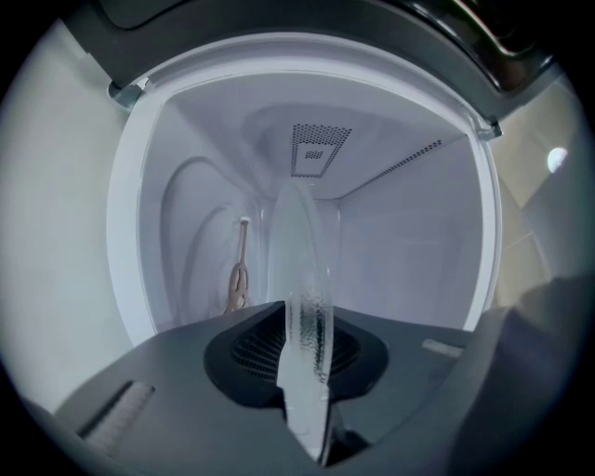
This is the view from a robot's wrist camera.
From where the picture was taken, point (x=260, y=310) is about 0.086 m away.
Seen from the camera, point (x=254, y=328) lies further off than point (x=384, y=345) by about 0.022 m.
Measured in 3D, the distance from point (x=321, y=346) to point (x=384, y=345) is 0.042 m.
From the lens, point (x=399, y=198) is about 0.120 m away.
